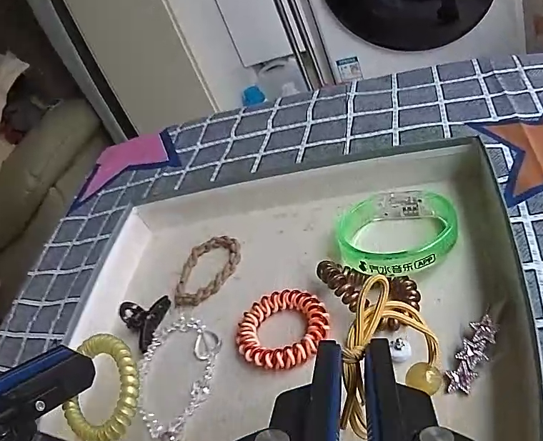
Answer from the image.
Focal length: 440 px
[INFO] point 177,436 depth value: 23 centimeters
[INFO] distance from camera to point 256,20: 123 centimeters
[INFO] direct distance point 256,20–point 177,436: 123 centimeters
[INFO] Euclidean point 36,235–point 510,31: 140 centimeters
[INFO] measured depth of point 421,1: 106 centimeters
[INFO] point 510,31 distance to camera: 105 centimeters
